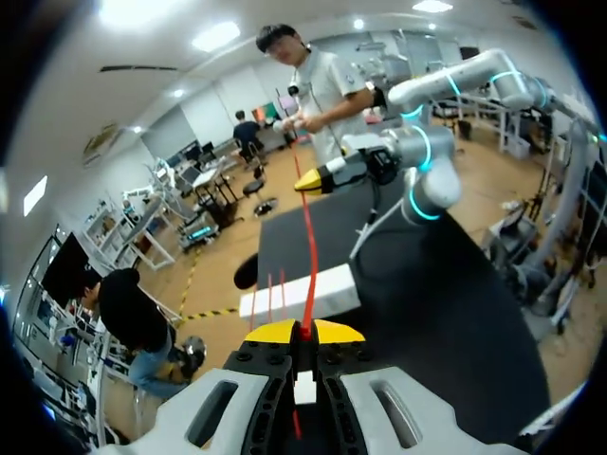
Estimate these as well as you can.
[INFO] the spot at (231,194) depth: 3.35 metres
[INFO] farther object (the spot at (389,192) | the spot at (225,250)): The spot at (225,250)
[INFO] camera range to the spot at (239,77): 3.37 metres
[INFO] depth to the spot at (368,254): 0.58 metres
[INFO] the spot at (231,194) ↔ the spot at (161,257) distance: 1.73 metres
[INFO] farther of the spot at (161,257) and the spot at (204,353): The spot at (161,257)
